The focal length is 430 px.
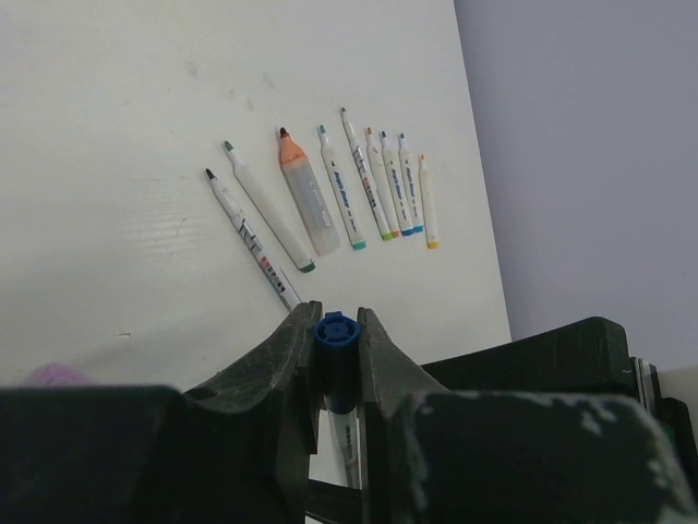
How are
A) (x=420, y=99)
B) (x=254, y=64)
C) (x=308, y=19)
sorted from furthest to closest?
1. (x=420, y=99)
2. (x=308, y=19)
3. (x=254, y=64)

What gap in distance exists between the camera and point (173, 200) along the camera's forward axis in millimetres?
251

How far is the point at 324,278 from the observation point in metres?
0.350

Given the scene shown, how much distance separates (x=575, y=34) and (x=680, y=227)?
315 millimetres

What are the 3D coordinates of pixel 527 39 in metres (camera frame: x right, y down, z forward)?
(0.271, -0.352, 0.659)

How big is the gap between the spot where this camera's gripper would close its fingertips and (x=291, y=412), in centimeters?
7.3

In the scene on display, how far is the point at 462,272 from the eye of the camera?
1.881 feet

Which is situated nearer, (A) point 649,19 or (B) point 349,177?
(B) point 349,177

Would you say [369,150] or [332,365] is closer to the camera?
[332,365]

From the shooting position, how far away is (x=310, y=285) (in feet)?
1.101

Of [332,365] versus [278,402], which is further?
[332,365]

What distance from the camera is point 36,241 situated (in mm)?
194

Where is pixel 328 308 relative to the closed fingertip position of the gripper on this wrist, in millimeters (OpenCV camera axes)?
(-16, 18, 201)

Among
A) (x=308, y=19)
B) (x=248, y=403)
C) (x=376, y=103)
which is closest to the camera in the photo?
(x=248, y=403)

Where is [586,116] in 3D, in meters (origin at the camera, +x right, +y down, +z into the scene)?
(0.346, -0.222, 0.628)

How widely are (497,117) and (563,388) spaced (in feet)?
2.181

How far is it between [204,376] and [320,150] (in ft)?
0.675

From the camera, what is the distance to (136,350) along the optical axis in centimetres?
22.4

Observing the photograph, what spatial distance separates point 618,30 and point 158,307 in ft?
2.254

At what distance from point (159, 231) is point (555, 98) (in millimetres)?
631

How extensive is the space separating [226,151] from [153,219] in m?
0.073

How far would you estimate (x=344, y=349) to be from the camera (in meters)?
0.115

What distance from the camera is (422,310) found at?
1.551ft

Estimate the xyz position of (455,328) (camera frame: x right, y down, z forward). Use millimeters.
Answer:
(127, 78, 535)

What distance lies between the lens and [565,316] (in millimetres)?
696

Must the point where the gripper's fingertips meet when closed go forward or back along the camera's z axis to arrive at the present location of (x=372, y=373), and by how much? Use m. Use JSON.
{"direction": "back", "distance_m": 0.064}

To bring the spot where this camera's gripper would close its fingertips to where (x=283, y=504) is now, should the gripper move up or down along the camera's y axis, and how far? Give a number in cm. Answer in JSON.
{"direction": "down", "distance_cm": 2.8}
